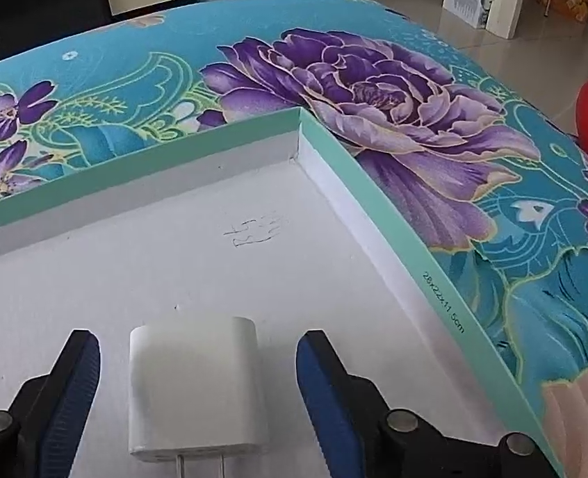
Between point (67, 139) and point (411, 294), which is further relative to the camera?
point (67, 139)

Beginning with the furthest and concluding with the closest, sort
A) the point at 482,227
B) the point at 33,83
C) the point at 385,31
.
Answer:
the point at 385,31 → the point at 33,83 → the point at 482,227

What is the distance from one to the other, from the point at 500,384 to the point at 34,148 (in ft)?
0.875

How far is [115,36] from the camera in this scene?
294 mm

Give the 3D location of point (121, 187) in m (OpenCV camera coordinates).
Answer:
(-0.079, -0.024, 0.184)

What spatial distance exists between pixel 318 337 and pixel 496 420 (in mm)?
79

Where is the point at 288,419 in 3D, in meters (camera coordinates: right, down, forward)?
(0.000, 0.063, 0.140)

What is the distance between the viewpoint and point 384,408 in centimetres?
8.7

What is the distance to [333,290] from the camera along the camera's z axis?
17.4 cm

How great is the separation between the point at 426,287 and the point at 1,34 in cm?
124.1

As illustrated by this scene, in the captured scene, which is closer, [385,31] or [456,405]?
[456,405]

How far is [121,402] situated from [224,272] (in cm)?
6.8

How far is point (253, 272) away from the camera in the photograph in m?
0.177

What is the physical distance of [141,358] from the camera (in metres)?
0.123

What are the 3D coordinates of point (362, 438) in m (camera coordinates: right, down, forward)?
(0.015, 0.038, 0.076)

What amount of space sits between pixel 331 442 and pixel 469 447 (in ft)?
0.101

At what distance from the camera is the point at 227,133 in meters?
0.194

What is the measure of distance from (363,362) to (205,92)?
18.8 centimetres

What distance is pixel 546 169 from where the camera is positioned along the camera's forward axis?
0.746ft

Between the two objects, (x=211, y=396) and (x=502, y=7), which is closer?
(x=211, y=396)

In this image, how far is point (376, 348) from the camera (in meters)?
0.159

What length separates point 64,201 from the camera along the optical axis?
173 mm

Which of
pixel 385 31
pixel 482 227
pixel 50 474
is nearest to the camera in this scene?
pixel 50 474
